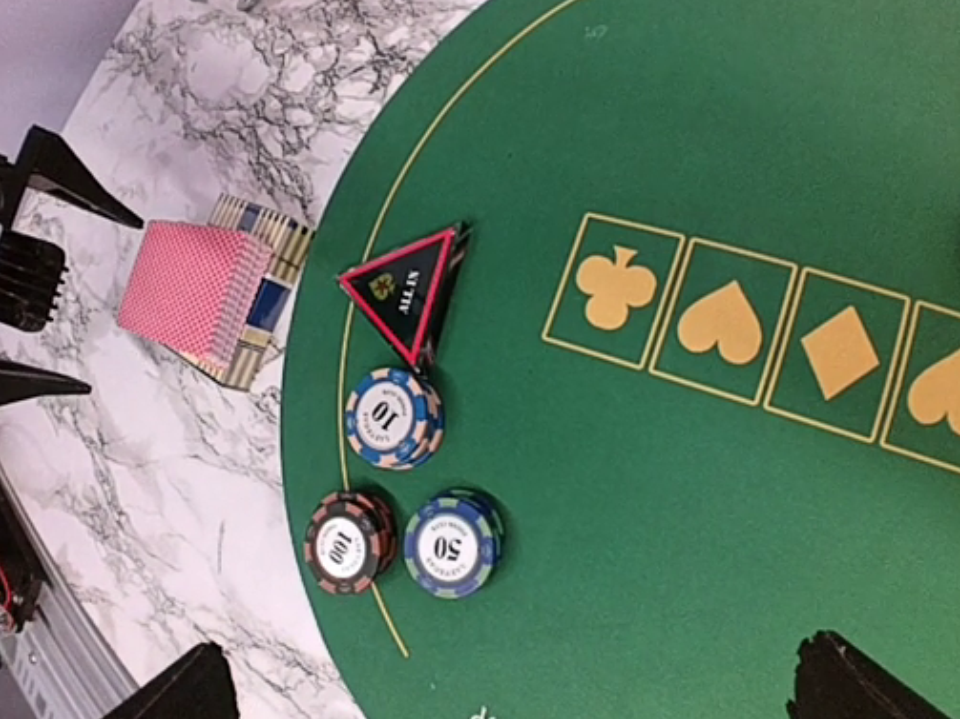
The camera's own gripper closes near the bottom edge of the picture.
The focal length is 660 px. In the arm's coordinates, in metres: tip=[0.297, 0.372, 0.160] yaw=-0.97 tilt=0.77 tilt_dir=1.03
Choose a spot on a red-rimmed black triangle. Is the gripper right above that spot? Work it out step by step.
Red-rimmed black triangle: pixel (401, 288)
Where the gripper would land: (666, 583)
Error right in the picture ~ -0.106 m
Error up in the picture ~ 0.122 m
Picture right, in the arm's axes = (cos(yaw), sin(yaw)) = (cos(-0.97), sin(-0.97)) = (0.565, -0.825)
Picture up, in the arm's axes = (-sin(yaw), cos(yaw)) = (0.825, 0.565)
Move = error right * picture right + error up * picture up = -0.106 * (0.565, -0.825) + 0.122 * (0.825, 0.565) = (0.041, 0.156) m
New position = tip + move = (0.297, 0.372) + (0.041, 0.156) = (0.338, 0.528) m
Length of the move = sqrt(0.041**2 + 0.156**2) = 0.161 m
Lined up (within 0.02 m)? 0.161 >= 0.02, so no
